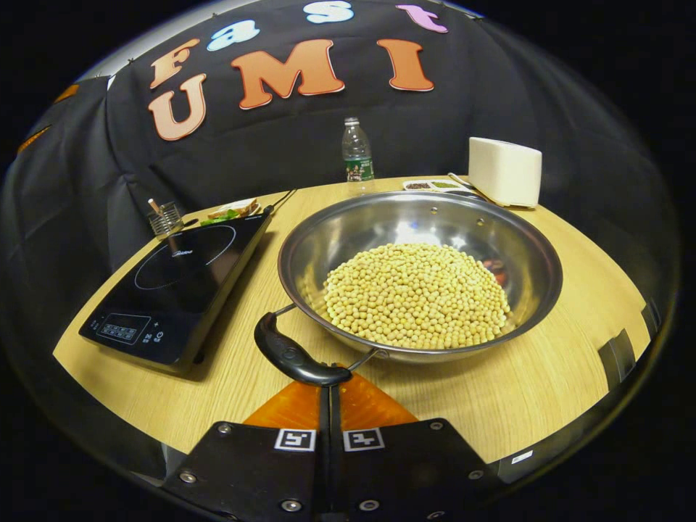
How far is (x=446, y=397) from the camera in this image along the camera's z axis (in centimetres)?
13.7

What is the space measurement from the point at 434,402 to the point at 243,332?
20.3 cm

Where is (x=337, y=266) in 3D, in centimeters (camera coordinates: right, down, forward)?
(-1.2, 0.7, 27.7)

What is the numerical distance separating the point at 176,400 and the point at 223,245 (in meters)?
0.255

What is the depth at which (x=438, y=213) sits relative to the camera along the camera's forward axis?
30.1 centimetres

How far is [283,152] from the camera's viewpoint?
68.8 centimetres

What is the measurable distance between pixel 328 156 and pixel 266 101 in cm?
32.0

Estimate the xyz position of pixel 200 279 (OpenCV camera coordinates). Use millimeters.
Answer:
(-178, 25, 239)

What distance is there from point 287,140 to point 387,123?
0.341m

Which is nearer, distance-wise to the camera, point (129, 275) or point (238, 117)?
point (129, 275)

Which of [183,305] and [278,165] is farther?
[278,165]

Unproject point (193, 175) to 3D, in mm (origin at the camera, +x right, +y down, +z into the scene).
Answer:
(-590, -387, 698)

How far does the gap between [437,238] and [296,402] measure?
0.918 feet

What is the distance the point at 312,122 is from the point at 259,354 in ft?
2.478

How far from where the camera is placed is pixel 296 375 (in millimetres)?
107

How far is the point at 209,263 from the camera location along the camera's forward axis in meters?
0.270

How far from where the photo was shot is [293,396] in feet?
0.324

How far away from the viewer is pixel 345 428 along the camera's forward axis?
74 mm

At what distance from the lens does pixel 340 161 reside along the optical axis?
0.723 metres

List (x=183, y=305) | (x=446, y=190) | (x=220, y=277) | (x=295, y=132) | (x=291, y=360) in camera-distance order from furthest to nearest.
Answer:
(x=295, y=132)
(x=446, y=190)
(x=220, y=277)
(x=183, y=305)
(x=291, y=360)

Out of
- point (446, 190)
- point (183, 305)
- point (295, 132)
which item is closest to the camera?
point (183, 305)

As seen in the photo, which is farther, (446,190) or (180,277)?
(446,190)

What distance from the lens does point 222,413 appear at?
13.4 cm
